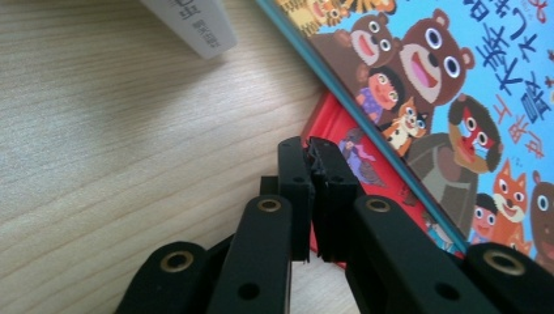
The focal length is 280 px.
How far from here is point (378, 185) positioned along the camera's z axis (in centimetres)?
13.3

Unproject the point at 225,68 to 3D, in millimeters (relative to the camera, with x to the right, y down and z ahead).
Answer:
(-23, -39, 125)

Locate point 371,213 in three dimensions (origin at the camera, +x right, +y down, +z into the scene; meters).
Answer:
(0.023, 0.014, 0.069)

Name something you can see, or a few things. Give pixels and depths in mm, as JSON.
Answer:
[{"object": "blue picture book", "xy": [459, 85], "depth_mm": 151}, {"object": "red book", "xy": [366, 172], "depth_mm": 131}]

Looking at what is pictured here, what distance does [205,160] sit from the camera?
0.381 ft

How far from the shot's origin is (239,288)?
0.162 feet

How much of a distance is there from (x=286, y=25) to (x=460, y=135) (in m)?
0.104

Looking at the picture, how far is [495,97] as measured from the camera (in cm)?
16.2

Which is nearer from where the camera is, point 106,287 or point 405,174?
point 106,287

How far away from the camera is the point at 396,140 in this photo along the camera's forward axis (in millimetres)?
128

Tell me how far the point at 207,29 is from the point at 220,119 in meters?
0.038

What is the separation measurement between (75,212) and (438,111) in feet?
0.533

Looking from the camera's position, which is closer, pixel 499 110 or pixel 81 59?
pixel 81 59

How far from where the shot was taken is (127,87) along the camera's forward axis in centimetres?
10.9

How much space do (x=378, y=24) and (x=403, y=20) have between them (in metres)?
0.017

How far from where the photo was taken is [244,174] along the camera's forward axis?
12.2 cm

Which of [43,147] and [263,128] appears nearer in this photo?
[43,147]

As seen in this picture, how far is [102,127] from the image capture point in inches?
4.08
